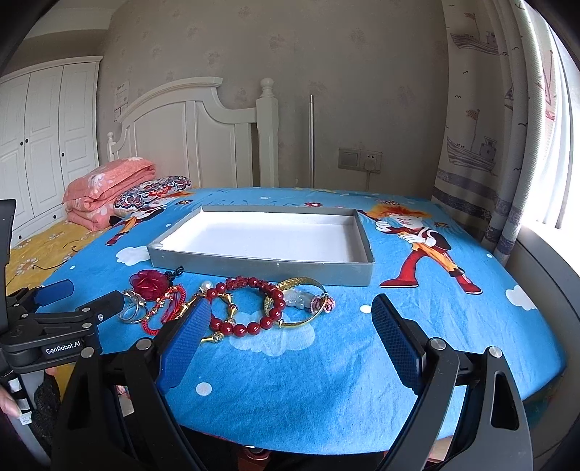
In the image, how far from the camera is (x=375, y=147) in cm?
78.9

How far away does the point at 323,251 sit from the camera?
307mm

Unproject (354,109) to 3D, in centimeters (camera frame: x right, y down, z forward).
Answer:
(24.7, -51.4, 75.1)

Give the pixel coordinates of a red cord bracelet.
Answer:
[162,311]

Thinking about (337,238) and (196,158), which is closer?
(337,238)

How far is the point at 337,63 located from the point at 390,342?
972 mm

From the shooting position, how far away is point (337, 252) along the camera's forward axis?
30.4cm

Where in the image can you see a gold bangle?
(301, 303)

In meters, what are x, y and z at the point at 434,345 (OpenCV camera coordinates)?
(0.053, 0.039, 0.064)

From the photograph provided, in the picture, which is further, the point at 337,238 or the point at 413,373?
the point at 337,238

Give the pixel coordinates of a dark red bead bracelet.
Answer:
(249, 308)

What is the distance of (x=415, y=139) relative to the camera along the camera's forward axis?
71.4 centimetres

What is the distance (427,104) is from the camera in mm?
630

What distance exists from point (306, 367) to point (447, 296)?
0.605ft

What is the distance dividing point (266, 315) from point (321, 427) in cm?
11.5

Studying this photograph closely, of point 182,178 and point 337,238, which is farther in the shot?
point 182,178

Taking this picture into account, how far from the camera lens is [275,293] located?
0.207 metres

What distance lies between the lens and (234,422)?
0.359 feet

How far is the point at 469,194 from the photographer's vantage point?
0.442 metres

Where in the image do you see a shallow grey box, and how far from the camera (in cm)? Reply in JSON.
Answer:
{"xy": [260, 266], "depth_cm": 24.3}

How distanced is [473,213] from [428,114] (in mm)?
467
